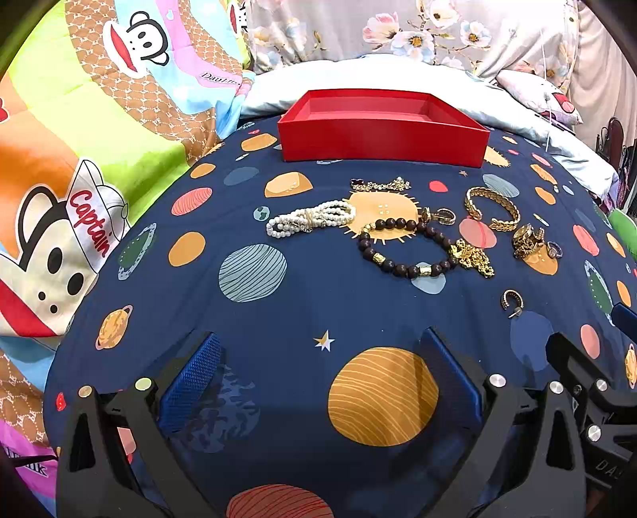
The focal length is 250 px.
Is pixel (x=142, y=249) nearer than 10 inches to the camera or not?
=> Yes.
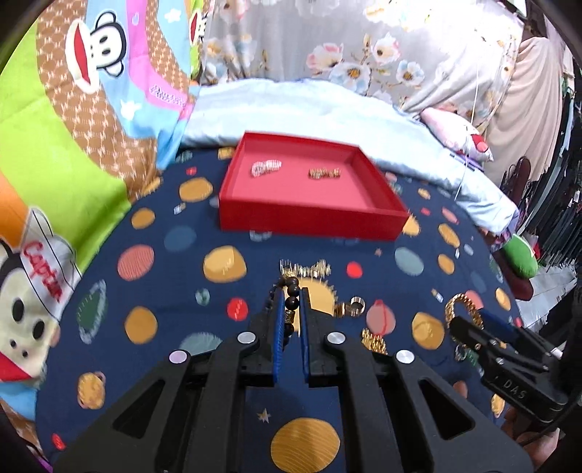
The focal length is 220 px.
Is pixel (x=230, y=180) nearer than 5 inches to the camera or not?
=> No.
